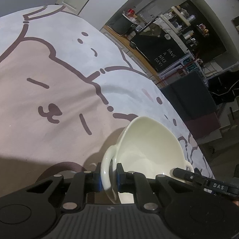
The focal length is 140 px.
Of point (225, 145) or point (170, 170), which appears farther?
point (225, 145)

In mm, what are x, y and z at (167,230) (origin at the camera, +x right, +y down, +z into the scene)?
(20, 43, 39)

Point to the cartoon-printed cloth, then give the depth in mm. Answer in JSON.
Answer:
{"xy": [37, 102], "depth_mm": 163}

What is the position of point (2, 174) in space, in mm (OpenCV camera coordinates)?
(-129, 57, 102)

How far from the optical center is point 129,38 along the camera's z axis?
1.74 m

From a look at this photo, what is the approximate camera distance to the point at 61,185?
0.08 metres

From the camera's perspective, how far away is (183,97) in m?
1.02

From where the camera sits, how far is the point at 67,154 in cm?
16.6

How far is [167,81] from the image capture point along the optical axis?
1.84 meters

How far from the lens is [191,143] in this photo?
1.523ft

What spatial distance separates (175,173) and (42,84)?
10.37 inches

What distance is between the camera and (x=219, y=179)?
2.08 metres

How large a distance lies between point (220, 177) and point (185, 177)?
291.7cm

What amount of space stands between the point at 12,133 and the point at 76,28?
0.30 meters

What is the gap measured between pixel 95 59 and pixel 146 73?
1763 millimetres

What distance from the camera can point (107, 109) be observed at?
246mm

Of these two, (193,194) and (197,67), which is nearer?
(193,194)

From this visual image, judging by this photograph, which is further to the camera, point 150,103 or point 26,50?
point 150,103
